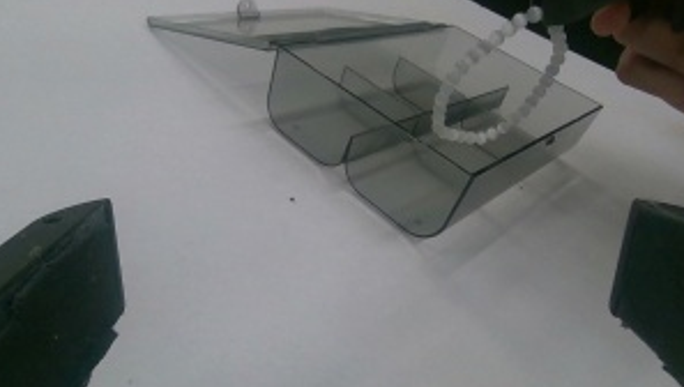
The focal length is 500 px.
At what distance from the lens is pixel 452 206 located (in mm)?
222

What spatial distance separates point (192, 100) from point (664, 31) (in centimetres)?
24.3

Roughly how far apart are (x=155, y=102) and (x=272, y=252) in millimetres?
120

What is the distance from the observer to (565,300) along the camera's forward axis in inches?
9.32

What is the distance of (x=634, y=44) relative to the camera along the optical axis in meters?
0.263

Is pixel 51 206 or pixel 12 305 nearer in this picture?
pixel 12 305

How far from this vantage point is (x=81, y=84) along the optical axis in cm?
25.7

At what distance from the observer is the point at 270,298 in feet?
0.604

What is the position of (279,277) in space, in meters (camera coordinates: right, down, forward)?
(-0.025, 0.033, 0.194)

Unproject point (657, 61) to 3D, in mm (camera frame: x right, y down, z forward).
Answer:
(160, -67, 264)

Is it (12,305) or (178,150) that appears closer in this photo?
(12,305)

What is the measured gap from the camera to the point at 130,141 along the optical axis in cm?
23.1

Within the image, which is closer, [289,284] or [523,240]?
[289,284]

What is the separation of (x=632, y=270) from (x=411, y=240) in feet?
0.529

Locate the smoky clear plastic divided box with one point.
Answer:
(424, 127)

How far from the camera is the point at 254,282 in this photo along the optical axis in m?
0.188

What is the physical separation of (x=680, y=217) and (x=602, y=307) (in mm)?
193

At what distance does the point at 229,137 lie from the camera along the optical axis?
0.854 feet
